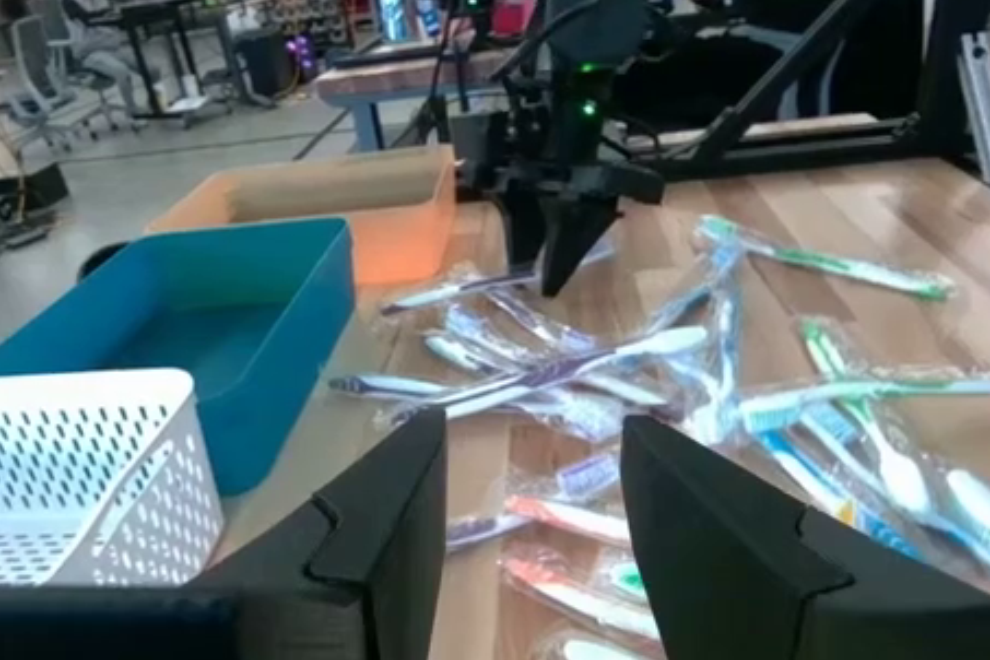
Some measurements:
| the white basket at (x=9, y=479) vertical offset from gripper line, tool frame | Down 145 mm. |
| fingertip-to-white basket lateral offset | Left 258 mm. |
